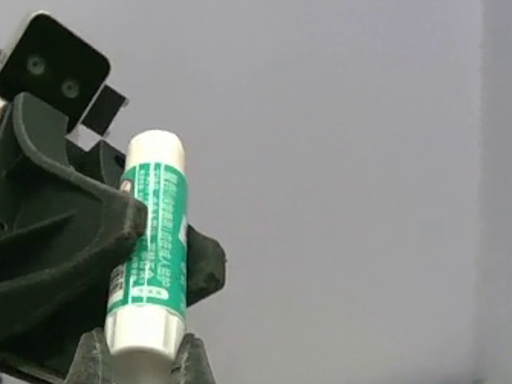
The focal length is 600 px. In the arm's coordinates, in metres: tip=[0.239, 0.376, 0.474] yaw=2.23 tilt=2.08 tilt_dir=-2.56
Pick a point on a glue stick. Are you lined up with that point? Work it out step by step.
Glue stick: pixel (149, 285)
Where the gripper would land if lowered straight down: (155, 352)
Offset right in the image ≈ 0.001 m
Offset up in the image ≈ 0.002 m
Image right, in the arm's axes = (cos(yaw), sin(yaw)) = (cos(2.23), sin(2.23)) = (-0.612, 0.790)
Image up, in the arm's axes = (-sin(yaw), cos(yaw)) = (-0.790, -0.612)
Move = offset right · image right + offset up · image up = 0.001 · (-0.612, 0.790) + 0.002 · (-0.790, -0.612) = (-0.002, 0.000) m
Goal = tip + move = (0.239, 0.376) + (-0.002, 0.000) = (0.237, 0.376) m
Distance to move = √((-0.002)² + 0.000²) = 0.002 m
Lined up (within 0.02 m)? 0.002 < 0.02, so yes
